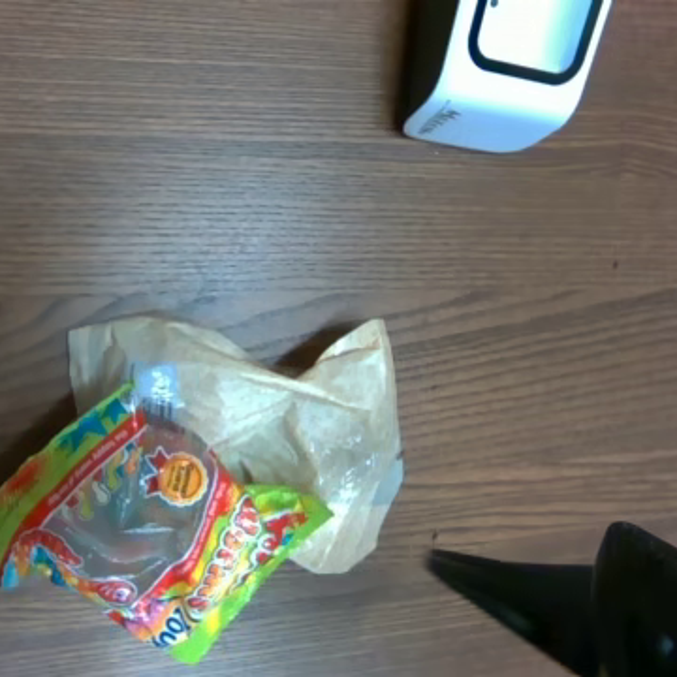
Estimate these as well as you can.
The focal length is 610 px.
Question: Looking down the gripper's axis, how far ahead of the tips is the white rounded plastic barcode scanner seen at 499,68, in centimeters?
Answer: 29.1 cm.

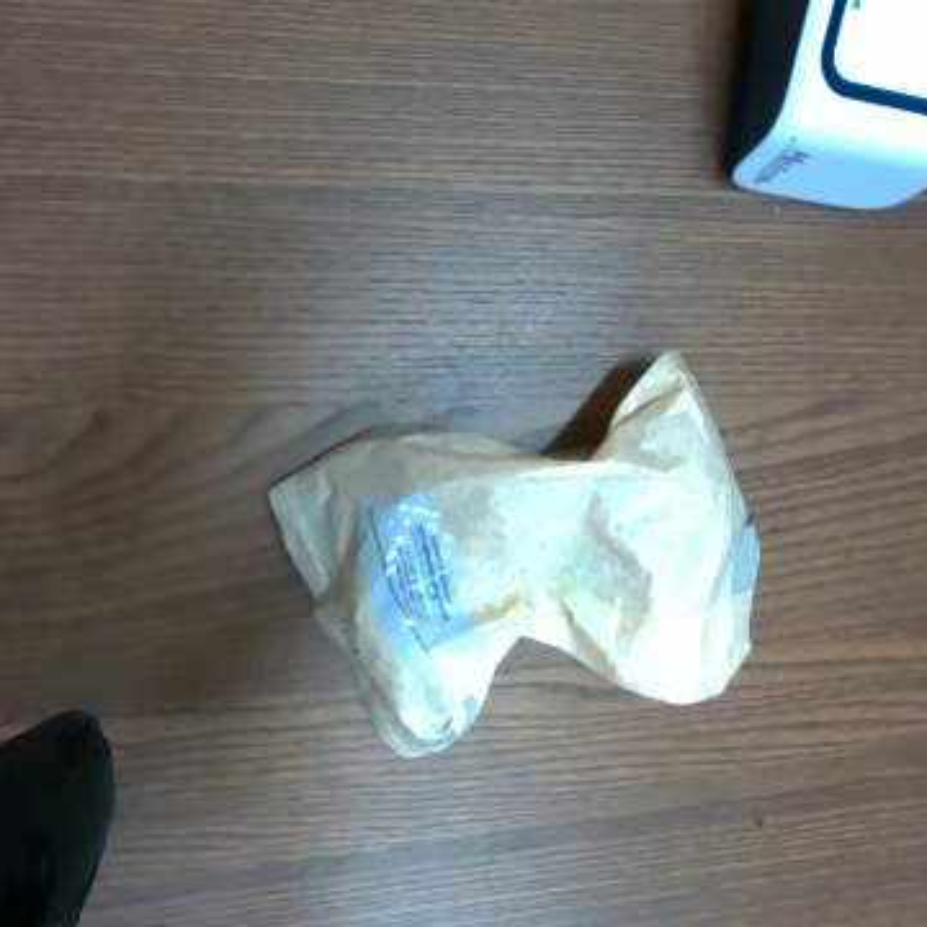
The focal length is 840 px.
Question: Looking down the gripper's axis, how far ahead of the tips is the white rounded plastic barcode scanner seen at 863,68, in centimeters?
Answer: 28.9 cm.

